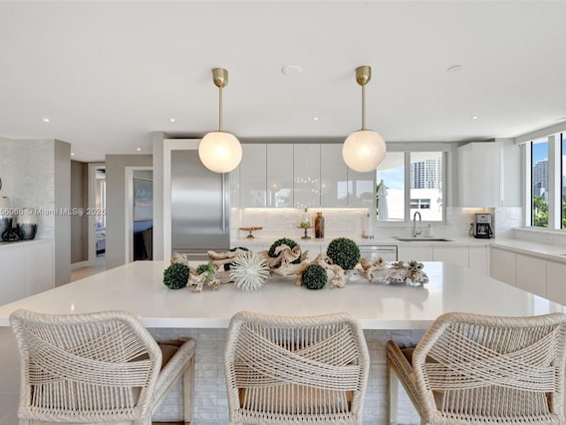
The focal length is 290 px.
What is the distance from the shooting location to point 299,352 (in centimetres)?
102

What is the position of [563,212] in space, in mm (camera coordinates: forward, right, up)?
(3333, 3326, 6)

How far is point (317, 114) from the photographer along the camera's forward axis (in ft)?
9.91

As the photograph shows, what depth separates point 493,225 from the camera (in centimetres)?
409

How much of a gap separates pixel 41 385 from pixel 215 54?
1816 mm

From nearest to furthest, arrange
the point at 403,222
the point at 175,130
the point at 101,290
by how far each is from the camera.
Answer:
the point at 101,290, the point at 175,130, the point at 403,222

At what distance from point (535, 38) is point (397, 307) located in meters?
1.69

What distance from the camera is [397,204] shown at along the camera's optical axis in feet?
14.7

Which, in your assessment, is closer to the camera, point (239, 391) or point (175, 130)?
point (239, 391)

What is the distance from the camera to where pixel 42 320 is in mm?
1017

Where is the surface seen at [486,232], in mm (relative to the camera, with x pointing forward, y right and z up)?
(4050, 2900, -290)

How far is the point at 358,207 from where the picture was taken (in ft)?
13.5

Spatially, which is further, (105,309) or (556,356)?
(105,309)

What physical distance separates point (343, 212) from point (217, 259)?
290 centimetres

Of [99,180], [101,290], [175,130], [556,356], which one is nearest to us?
[556,356]

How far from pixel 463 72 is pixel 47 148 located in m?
5.13

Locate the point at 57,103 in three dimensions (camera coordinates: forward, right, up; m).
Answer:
(2.80, -2.05, 1.00)

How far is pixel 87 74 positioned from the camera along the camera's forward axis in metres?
2.16

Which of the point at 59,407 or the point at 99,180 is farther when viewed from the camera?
the point at 99,180

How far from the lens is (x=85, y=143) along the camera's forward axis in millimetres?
4653

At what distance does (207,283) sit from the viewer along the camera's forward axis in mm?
1599

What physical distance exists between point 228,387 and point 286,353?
0.84 ft

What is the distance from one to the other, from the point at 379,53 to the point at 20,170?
503 cm
